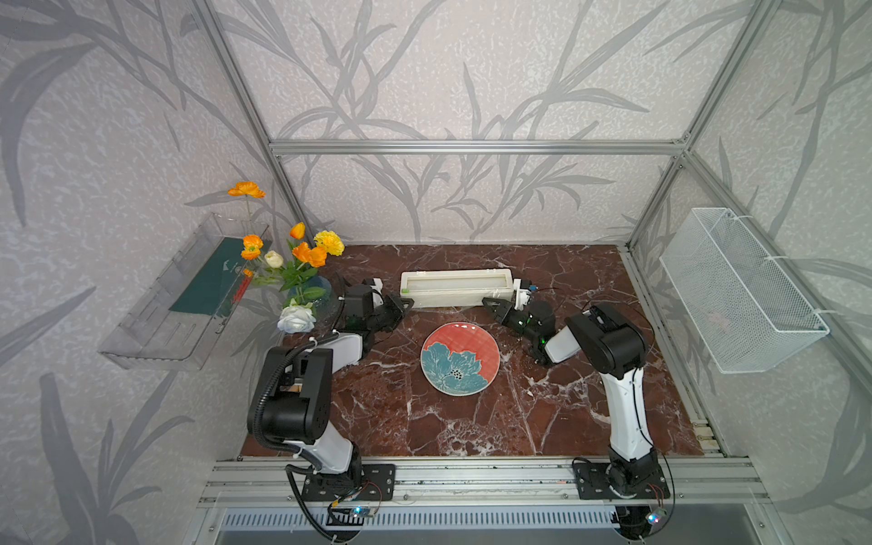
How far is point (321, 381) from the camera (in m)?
0.479
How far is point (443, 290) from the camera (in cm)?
101.4
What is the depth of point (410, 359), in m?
0.943
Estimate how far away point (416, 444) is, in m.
0.805
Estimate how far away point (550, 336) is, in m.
0.862
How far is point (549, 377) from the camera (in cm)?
91.4
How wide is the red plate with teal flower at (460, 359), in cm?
21.7
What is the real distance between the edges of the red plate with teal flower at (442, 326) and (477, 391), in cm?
20.8
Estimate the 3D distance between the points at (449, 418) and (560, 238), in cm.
76.8
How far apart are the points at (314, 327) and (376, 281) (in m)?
0.202
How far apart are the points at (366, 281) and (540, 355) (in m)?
0.486
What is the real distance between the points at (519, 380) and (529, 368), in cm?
4.6
